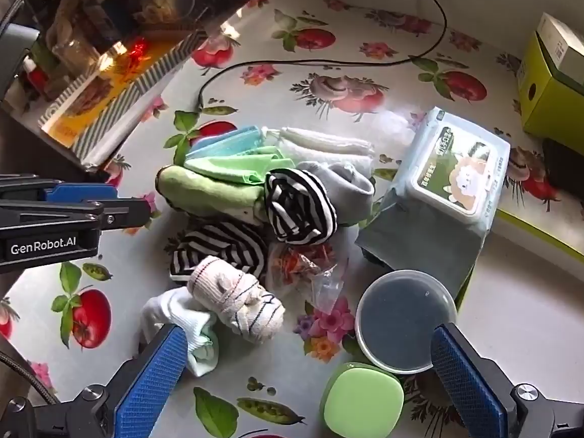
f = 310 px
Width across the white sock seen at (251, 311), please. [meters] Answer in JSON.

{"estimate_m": 0.043}

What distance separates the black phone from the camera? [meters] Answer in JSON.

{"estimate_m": 0.279}

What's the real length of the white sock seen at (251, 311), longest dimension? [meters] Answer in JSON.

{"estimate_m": 0.080}

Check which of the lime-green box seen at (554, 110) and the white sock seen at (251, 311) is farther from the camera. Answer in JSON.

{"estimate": "lime-green box"}

